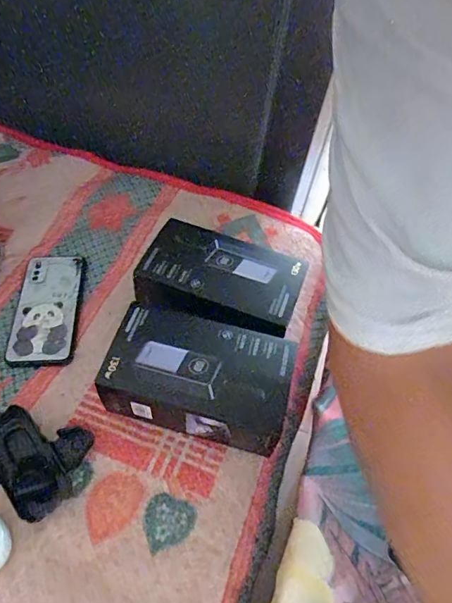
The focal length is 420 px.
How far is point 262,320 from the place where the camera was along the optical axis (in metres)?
0.45

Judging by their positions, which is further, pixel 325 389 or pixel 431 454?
pixel 325 389

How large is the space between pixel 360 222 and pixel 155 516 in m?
0.34

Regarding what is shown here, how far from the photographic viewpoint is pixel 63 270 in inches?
22.01

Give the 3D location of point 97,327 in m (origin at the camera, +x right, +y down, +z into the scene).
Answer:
(-0.159, 0.033, 0.516)

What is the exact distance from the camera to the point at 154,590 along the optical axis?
35.8cm

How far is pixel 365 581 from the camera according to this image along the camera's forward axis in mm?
366

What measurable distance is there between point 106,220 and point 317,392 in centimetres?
38.2

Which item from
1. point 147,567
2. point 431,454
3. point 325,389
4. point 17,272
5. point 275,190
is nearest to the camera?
point 431,454

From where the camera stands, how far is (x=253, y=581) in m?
0.40

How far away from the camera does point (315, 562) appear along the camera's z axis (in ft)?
1.21

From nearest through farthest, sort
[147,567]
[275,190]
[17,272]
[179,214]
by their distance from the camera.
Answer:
[147,567] → [17,272] → [179,214] → [275,190]

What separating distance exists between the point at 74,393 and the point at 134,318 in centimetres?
11.5

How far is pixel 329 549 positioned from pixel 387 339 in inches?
10.48

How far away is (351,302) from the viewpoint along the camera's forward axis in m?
0.20

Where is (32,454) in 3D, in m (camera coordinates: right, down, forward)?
(-0.193, 0.152, 0.411)

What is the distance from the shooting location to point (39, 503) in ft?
1.27

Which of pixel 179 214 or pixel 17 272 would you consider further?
pixel 179 214

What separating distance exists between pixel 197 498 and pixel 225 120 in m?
0.50

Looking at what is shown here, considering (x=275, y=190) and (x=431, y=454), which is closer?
(x=431, y=454)

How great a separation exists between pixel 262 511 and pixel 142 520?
11.8 centimetres

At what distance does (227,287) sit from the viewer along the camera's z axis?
0.47 m

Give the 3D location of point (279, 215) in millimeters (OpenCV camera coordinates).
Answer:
(79, -130, 644)
